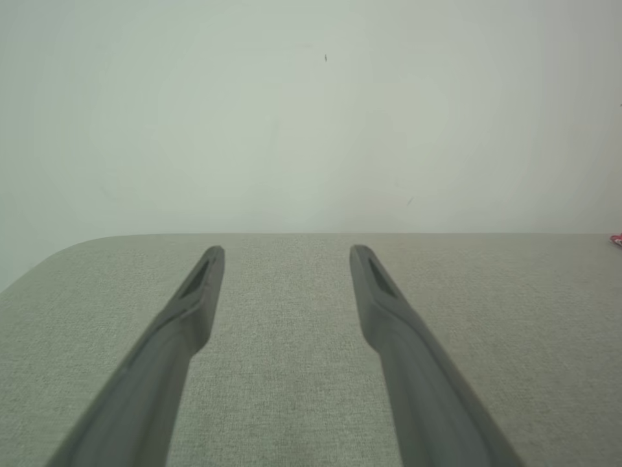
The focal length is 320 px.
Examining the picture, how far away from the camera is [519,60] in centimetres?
56.7

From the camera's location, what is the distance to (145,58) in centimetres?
49.6

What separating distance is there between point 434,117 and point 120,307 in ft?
1.904

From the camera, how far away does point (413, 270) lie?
37.8 centimetres

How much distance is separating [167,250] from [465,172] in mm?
562

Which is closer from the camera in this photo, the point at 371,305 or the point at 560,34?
the point at 371,305

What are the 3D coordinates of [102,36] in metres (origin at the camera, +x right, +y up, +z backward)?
(-0.333, 0.318, -0.475)

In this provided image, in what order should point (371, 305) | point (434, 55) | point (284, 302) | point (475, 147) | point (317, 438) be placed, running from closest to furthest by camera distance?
1. point (371, 305)
2. point (317, 438)
3. point (284, 302)
4. point (434, 55)
5. point (475, 147)

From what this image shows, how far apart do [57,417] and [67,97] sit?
0.535 meters

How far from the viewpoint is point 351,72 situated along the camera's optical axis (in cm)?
54.4

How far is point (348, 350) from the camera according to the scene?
0.836ft

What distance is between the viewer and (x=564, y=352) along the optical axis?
0.889 ft

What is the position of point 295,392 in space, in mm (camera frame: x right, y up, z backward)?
(-11, -114, -220)

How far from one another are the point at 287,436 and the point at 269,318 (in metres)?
0.107

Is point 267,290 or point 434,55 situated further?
point 434,55

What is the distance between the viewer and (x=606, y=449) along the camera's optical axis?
0.201 meters

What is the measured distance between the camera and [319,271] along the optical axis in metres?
0.361

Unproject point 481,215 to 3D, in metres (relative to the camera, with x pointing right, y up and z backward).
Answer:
(0.354, 0.038, -0.680)

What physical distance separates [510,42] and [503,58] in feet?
0.082

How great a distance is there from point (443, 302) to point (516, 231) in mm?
498

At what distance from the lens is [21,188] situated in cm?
54.8

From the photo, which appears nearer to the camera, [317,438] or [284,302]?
[317,438]

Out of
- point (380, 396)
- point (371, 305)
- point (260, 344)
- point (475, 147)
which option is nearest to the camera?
point (371, 305)
